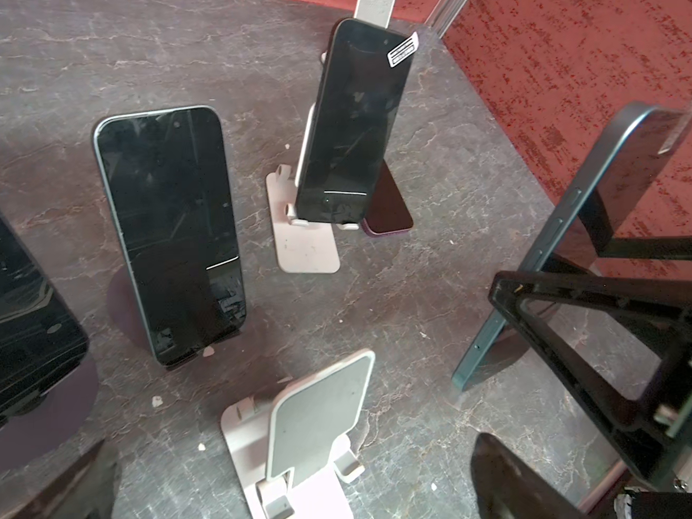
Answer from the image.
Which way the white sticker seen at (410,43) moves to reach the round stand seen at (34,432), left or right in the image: left.
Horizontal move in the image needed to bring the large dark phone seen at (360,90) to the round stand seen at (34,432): left.
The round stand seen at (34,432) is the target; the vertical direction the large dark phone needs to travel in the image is down.
